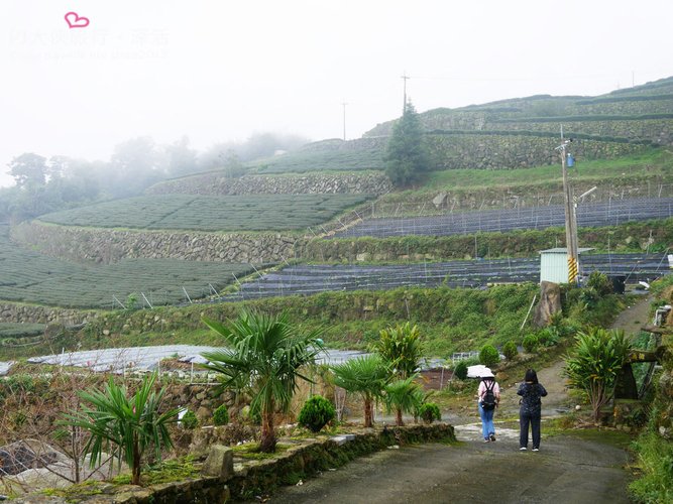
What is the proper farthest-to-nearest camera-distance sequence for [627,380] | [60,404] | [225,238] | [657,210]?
[225,238] → [657,210] → [60,404] → [627,380]

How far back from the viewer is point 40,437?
1148 centimetres

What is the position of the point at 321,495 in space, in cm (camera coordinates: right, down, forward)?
(-17, 266, 757)

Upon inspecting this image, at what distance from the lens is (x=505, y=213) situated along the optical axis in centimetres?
4812

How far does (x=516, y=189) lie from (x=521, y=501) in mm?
47950

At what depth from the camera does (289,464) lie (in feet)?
26.6

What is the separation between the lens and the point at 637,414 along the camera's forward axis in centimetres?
1347

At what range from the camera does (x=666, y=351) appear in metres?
10.5

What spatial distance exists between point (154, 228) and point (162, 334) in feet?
89.6

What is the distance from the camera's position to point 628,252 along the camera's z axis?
113 ft

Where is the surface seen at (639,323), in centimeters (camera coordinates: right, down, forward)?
(1011, 238, 2319)

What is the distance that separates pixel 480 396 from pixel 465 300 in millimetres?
17593

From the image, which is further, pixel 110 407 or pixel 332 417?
pixel 332 417

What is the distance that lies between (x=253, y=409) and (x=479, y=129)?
68546 millimetres

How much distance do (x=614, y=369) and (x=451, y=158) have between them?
54.2 metres

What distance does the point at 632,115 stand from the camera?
2571 inches

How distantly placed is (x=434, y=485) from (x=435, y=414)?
5.39 metres

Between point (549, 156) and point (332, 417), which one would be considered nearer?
point (332, 417)

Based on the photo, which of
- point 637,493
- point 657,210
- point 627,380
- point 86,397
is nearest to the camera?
point 86,397

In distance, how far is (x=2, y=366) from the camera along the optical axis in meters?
32.1

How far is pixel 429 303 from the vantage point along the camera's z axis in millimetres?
31109

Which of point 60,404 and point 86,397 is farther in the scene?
point 60,404

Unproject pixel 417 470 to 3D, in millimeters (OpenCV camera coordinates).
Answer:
(1046, 2830, 8992)
